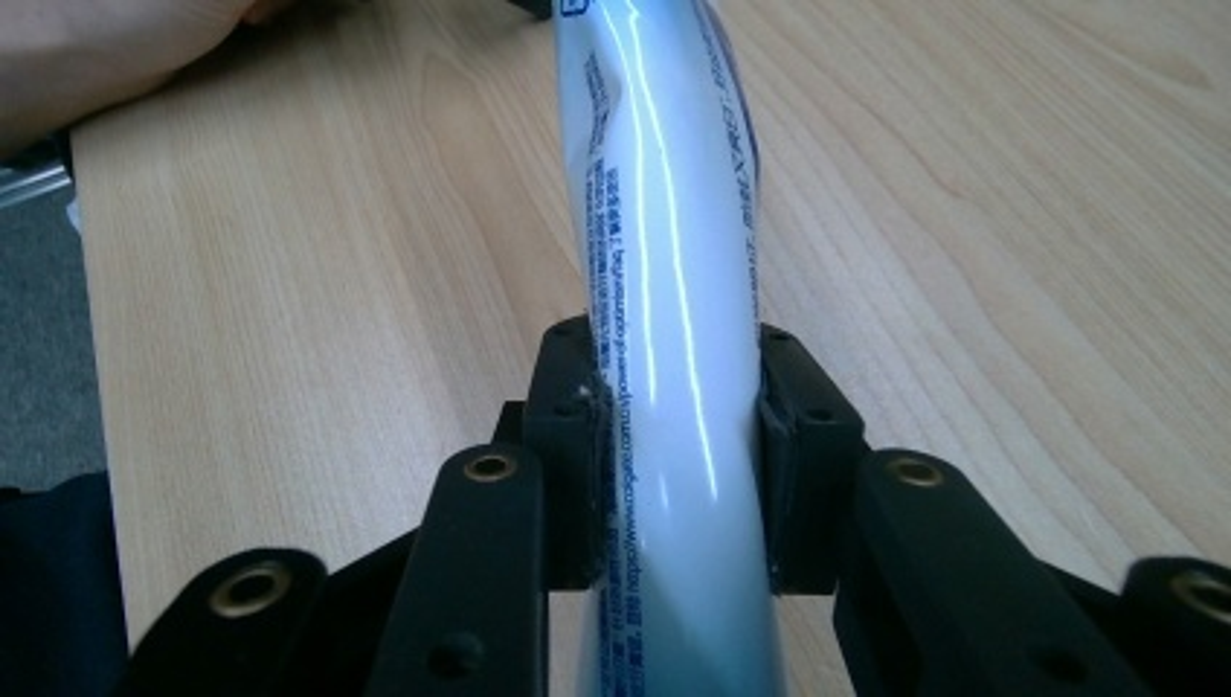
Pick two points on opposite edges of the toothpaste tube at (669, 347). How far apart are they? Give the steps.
Physical size ≈ 2.2 cm
Endpoints: (597, 350), (757, 344)
Size in pixels = √((757 - 597)² + (350 - 344)²) = 160 px
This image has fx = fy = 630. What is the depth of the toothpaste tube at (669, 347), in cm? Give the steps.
Depth = focal length · physical size / size in pixels = 630 · 2.2 / 160 = 8.7 cm
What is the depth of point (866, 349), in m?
0.177
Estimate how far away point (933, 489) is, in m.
0.070
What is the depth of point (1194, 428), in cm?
16.1
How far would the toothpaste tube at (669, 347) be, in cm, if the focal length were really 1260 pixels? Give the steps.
Depth = focal length · physical size / size in pixels = 1260 · 2.2 / 160 = 17.3 cm
